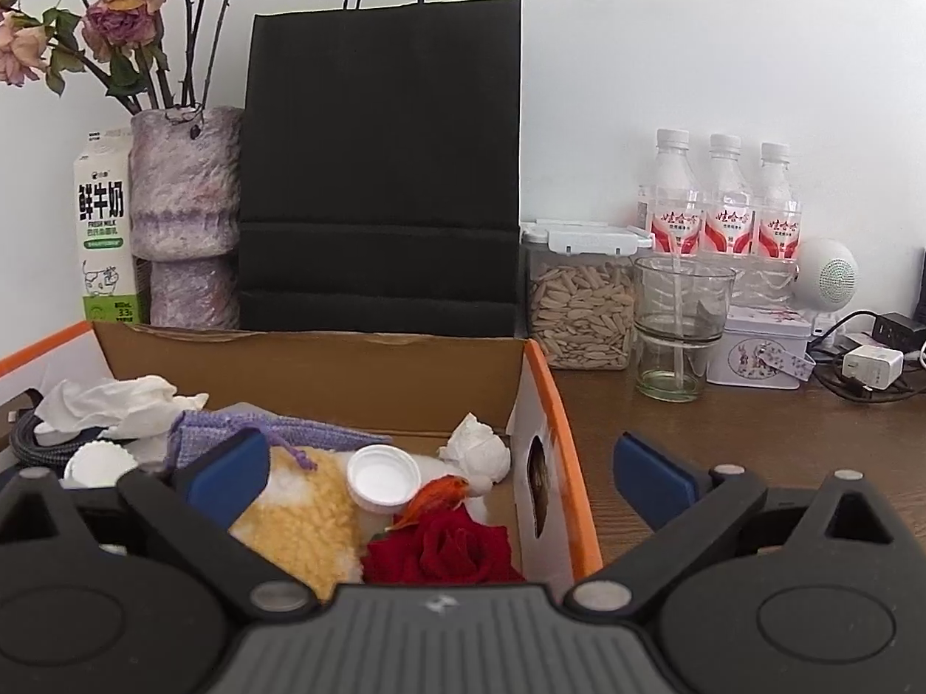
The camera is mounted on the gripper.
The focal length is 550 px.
### How wide is the small white bottle cap near (382,473) from the gripper's point of view, in cm? Tell me briefly.
Best guess: 3.0 cm.

### Out of the milk carton and the small white bottle cap near (382,473), which one is the farther away? Answer in a sentence.
It's the milk carton.

### If I'm looking through this camera, how far away is the smaller white cap near (772,150), in cm? Tell me briefly.
Maybe 48.9 cm.

### Find the depth of the cardboard box near (403,386). Report lengths in cm. Tell me briefly.
Estimated at 35.2 cm.

